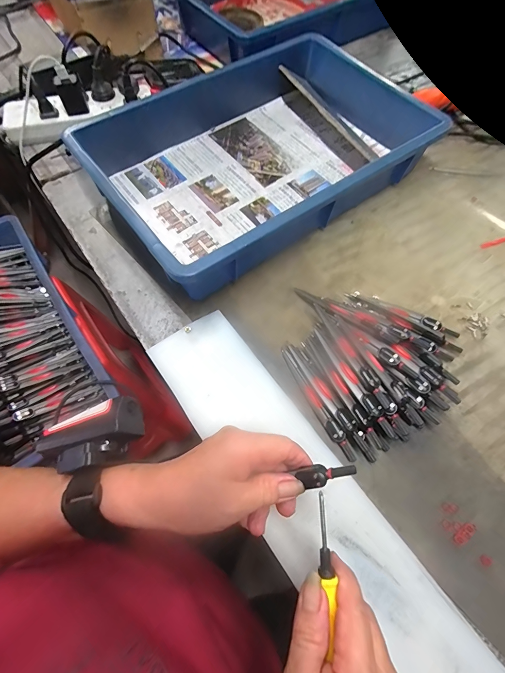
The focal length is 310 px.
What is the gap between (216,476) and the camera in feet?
0.667

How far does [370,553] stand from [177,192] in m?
0.480

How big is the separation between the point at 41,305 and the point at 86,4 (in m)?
0.484

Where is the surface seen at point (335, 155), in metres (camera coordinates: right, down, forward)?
(0.130, -0.284, 0.492)

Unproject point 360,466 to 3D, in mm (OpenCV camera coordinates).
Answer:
(103, 125, 301)

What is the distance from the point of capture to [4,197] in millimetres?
1170

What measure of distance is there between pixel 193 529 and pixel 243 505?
0.112ft

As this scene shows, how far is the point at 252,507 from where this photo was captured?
0.682 ft

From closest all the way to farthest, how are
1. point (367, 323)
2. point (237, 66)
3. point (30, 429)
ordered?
point (367, 323) → point (30, 429) → point (237, 66)

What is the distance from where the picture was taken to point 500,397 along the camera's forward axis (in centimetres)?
33.8

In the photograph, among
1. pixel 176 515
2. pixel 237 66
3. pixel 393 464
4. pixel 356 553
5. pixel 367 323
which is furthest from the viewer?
pixel 237 66

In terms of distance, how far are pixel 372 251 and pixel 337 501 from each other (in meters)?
0.310

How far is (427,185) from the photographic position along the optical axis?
473 millimetres

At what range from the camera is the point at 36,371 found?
1.448ft

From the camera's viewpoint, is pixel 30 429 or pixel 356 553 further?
pixel 30 429

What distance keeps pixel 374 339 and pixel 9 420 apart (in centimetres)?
46.0

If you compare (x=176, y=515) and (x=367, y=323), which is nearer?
(x=176, y=515)

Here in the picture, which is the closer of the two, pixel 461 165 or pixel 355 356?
pixel 355 356

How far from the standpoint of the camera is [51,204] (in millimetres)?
445

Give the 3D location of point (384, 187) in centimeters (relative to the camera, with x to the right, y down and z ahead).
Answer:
(19.3, -21.8, 45.9)

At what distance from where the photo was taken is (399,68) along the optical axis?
2.003 ft

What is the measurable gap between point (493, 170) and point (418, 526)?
52.9 cm

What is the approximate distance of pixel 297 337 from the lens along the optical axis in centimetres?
36.6
